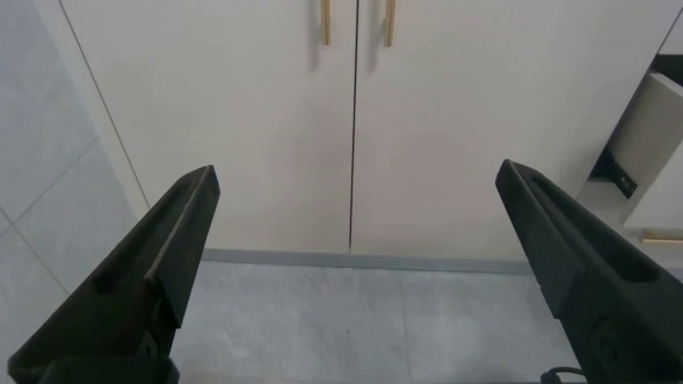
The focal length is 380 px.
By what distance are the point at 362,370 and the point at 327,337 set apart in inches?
3.92

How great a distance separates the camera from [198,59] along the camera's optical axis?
55.2 centimetres

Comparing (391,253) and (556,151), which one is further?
(391,253)

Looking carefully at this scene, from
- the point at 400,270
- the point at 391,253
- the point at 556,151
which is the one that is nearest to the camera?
the point at 556,151

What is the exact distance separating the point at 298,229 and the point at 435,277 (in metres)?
0.366

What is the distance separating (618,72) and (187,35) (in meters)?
0.616

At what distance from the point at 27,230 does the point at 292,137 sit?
0.409m

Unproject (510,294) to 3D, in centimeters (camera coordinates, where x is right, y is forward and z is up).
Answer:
(39.0, 87.6, -23.7)

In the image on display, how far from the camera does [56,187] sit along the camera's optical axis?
558 millimetres

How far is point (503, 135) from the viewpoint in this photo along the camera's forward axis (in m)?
0.613

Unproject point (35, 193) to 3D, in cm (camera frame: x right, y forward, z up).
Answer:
(-44.2, 52.2, -0.2)

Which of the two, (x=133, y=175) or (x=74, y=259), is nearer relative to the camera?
(x=74, y=259)

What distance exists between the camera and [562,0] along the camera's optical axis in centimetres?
48.1

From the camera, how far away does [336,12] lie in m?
0.504

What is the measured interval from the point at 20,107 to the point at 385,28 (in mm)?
505

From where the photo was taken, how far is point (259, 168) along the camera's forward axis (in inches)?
26.69

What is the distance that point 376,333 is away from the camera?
80.2cm

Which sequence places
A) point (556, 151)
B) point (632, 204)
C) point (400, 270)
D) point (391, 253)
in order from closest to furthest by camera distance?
point (632, 204), point (556, 151), point (391, 253), point (400, 270)

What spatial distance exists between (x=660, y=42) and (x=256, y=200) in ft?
2.191

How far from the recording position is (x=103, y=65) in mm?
563

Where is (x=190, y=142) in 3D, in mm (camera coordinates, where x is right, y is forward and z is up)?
(-263, 646, 86)

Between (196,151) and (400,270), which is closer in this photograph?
(196,151)

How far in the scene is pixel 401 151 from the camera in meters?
0.643
